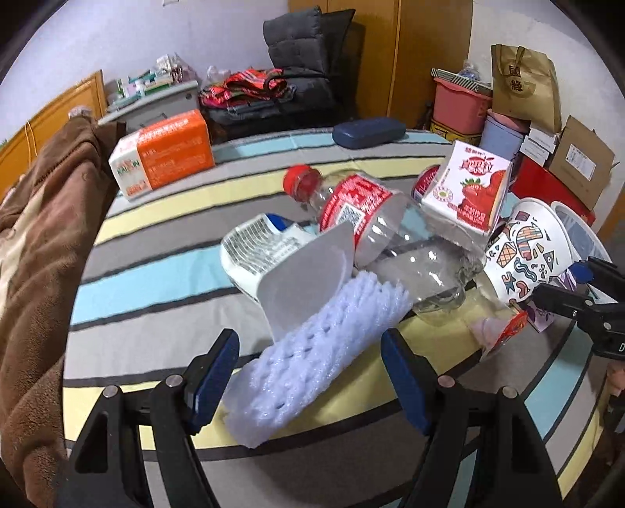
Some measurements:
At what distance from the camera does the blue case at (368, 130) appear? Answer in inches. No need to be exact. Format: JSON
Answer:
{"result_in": 11}
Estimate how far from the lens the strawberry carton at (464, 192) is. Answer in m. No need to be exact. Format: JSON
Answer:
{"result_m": 0.13}
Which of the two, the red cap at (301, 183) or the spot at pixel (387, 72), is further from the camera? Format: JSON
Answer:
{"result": "spot at pixel (387, 72)"}
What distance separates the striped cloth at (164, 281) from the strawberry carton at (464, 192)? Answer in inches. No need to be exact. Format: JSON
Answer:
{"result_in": 9}
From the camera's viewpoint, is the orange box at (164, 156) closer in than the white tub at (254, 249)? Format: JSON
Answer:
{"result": false}
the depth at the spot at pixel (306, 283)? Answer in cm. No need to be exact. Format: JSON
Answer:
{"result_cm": 11}
